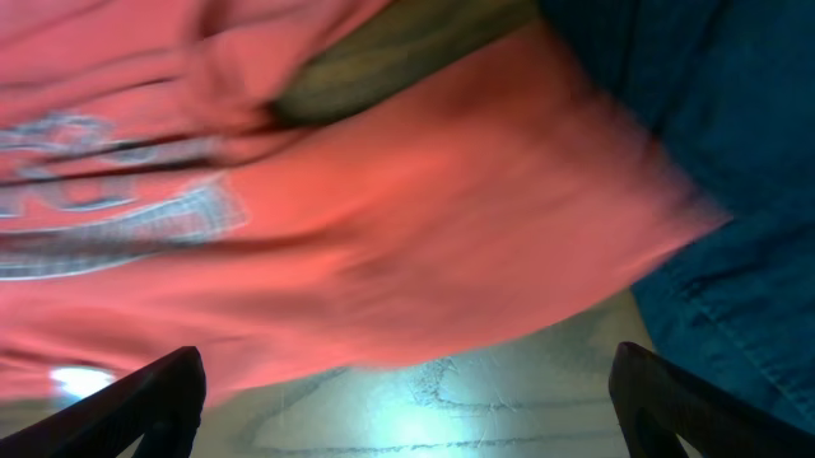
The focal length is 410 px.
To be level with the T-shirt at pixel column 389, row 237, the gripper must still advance 17.5cm.
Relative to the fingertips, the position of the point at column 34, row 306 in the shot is higher.
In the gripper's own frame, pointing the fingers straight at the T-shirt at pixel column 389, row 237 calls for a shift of 1.1cm to the left and 4.9cm down.
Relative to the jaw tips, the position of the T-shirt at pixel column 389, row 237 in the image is higher.
